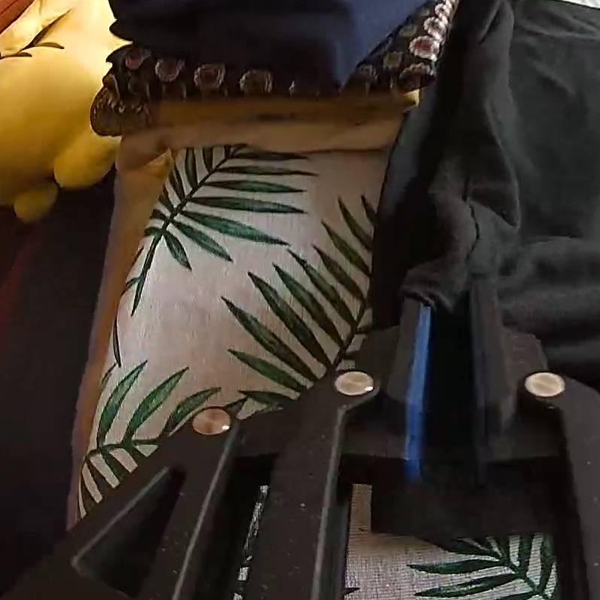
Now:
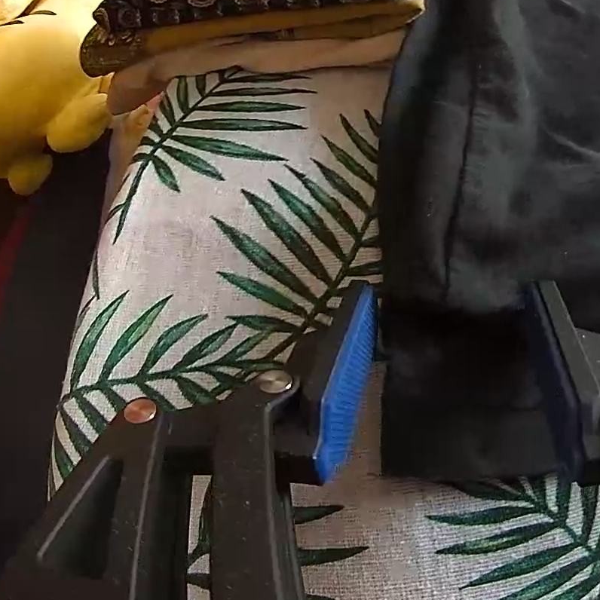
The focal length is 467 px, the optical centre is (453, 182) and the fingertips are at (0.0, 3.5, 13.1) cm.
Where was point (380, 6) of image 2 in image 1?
[377, 98]
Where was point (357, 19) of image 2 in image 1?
[356, 107]
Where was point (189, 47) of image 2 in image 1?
[196, 121]
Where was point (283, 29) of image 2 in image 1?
[286, 112]
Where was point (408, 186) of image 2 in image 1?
[400, 279]
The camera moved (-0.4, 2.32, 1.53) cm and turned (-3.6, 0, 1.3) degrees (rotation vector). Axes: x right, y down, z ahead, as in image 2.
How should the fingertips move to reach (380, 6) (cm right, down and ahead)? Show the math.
In image 1: (377, 98)
Lens distortion: too large to triangulate
Depth by eye ≈ 17.2 cm
Right of the camera ≈ -2.9 cm
Down from the camera ≈ -6.9 cm
Offset = (right, down, depth) − fingertips = (-2.9, -6.9, 17.2) − (0.0, 3.5, 13.1) = (-2.9, -10.4, 4.1) cm
Between the fingers? no
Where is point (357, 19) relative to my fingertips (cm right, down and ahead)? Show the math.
In image 1: (356, 107)
Lens distortion: too large to triangulate
Depth by eye ≈ 18.0 cm
Right of the camera ≈ -3.9 cm
Down from the camera ≈ -6.7 cm
Offset = (right, down, depth) − fingertips = (-3.9, -6.7, 18.0) − (0.0, 3.5, 13.1) = (-3.9, -10.2, 4.9) cm
Between the fingers? no
